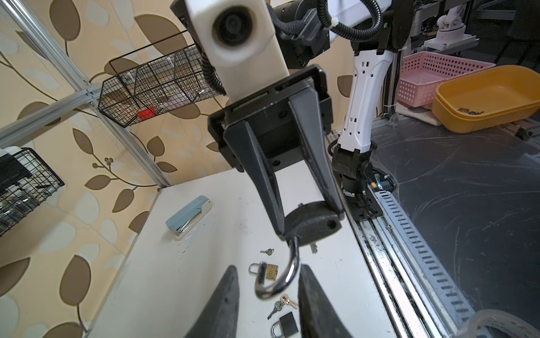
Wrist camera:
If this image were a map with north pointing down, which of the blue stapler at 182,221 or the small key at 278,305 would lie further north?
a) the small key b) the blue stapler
a
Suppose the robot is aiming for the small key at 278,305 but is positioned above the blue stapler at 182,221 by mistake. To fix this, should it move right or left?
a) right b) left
a
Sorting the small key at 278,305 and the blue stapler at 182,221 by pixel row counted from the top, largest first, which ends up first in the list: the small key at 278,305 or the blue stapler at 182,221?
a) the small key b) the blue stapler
a
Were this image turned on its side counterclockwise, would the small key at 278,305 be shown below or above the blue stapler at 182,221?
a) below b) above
b
